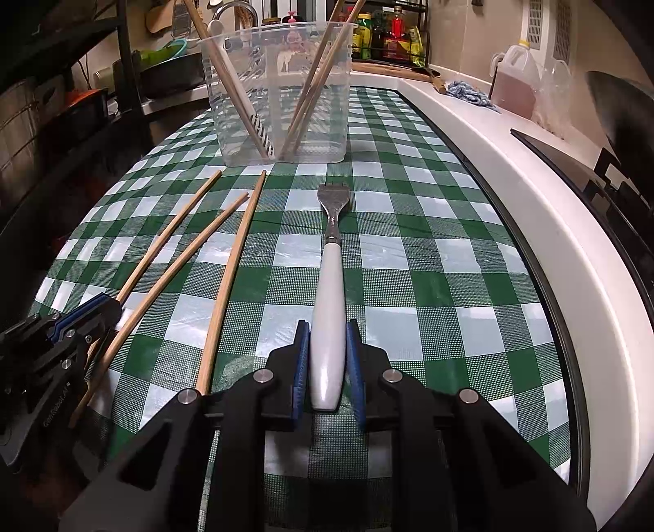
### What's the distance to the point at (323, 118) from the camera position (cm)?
22.0 centimeters

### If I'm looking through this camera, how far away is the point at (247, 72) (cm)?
17.9 centimeters

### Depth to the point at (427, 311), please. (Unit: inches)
5.4 inches

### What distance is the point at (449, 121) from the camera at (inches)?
10.9 inches

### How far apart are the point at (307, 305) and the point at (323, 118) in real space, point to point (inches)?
7.4 inches

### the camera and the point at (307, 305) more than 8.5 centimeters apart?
yes

